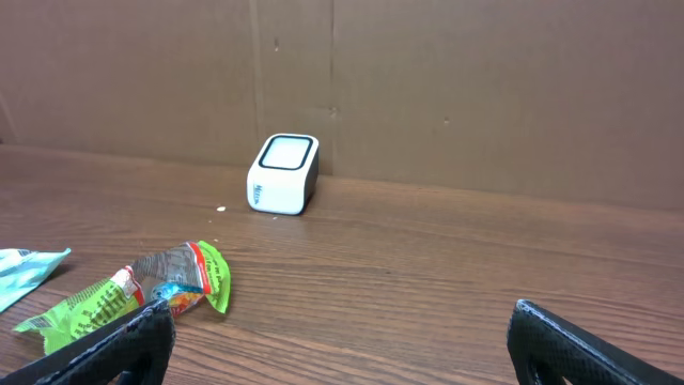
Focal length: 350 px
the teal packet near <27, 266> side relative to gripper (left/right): left
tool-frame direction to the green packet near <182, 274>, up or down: down
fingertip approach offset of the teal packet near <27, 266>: 23 centimeters
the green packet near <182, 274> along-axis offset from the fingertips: 20 centimeters
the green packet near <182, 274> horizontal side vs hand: left
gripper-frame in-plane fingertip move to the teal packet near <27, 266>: 34 centimeters to the left, 16 centimeters down
